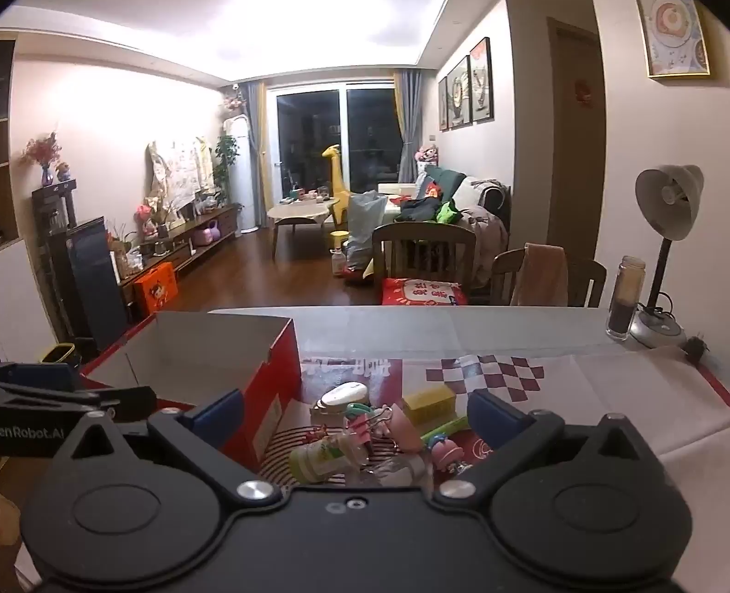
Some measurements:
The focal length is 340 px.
The distance from the camera to the point at <182, 353> is 0.6 metres.
The camera sees the point at <464, 83> at a depth of 2.7 metres.
The Euclidean distance from the point at <464, 83> to the point at <104, 267> measures 3.4 metres.
Looking at the point at <360, 240> and the point at <393, 342>, the camera sits closer to the point at <393, 342>.
